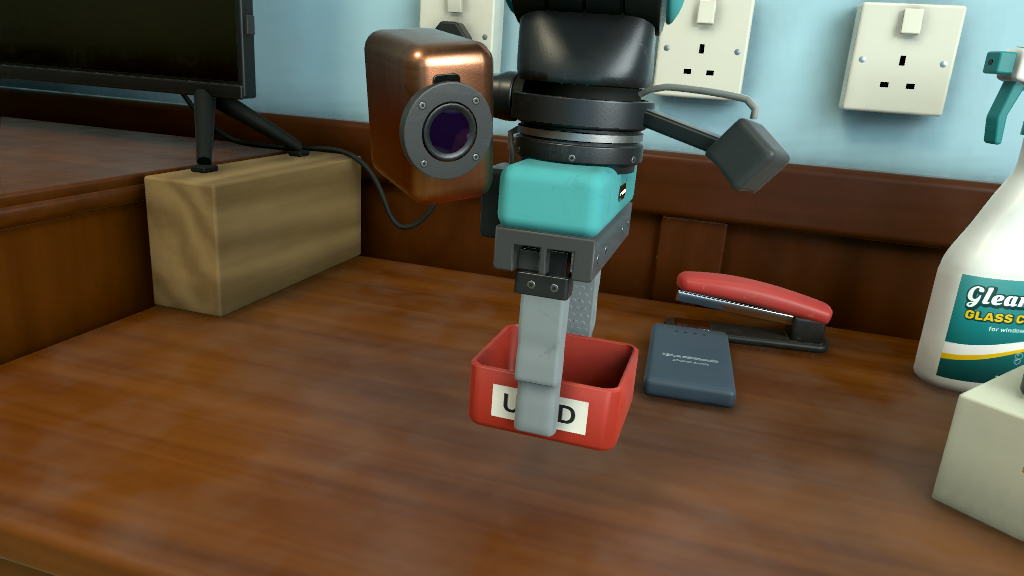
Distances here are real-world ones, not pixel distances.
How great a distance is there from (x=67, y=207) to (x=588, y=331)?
1.418ft

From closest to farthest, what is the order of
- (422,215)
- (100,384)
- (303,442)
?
1. (303,442)
2. (100,384)
3. (422,215)

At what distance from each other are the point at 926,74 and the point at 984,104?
74 millimetres

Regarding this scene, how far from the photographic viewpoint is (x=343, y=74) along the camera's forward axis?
868mm

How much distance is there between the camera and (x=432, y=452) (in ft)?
1.481

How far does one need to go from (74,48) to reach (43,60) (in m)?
0.046

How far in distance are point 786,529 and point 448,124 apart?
0.937 ft

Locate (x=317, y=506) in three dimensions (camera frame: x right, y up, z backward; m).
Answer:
(-0.105, -0.118, -0.390)

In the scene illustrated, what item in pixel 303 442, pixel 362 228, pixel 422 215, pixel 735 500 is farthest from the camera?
pixel 362 228

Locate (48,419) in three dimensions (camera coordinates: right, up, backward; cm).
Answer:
(-29.4, -8.3, -45.9)

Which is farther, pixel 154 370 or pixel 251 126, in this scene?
pixel 251 126

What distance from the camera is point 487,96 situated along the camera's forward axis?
304 mm

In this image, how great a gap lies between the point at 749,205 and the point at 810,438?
30.6 cm

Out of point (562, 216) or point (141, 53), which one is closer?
point (562, 216)

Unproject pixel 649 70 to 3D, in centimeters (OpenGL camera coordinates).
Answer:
(6.3, 9.9, -33.1)

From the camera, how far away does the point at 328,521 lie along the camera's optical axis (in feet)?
1.240

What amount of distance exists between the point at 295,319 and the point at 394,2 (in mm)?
397

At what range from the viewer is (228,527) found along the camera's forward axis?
368mm

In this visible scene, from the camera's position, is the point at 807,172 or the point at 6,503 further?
the point at 807,172

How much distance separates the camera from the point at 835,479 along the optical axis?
1.484ft

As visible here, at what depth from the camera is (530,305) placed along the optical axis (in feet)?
1.109

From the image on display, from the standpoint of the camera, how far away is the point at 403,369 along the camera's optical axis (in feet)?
1.865

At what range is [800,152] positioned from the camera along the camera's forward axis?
741 mm
